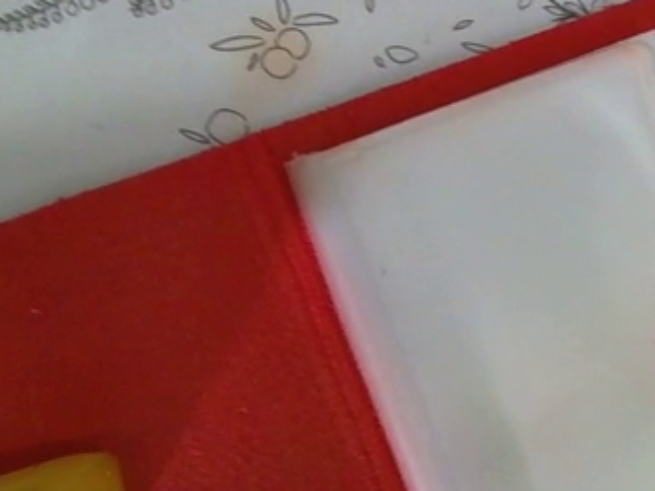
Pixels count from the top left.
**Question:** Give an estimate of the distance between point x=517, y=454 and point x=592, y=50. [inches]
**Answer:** Around 2.8 in.

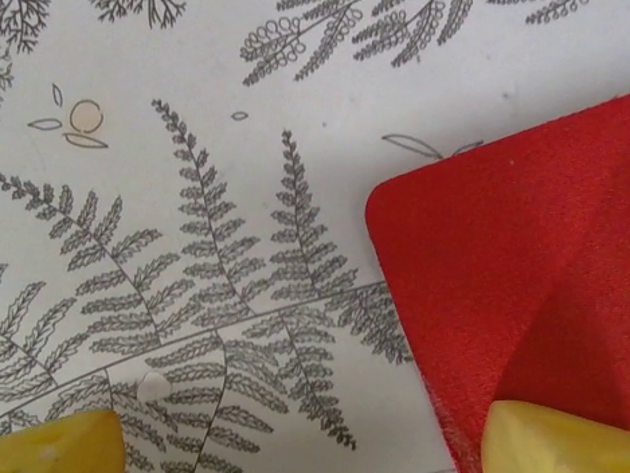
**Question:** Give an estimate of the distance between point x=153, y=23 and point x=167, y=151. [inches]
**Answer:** Around 1.1 in.

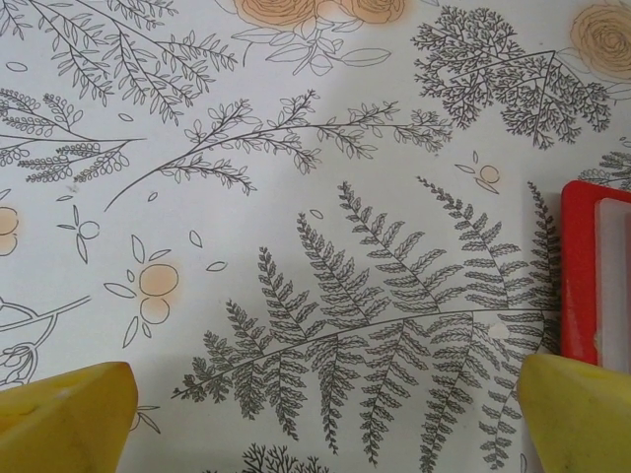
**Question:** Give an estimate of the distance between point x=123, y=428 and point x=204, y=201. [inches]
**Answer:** Around 2.9 in.

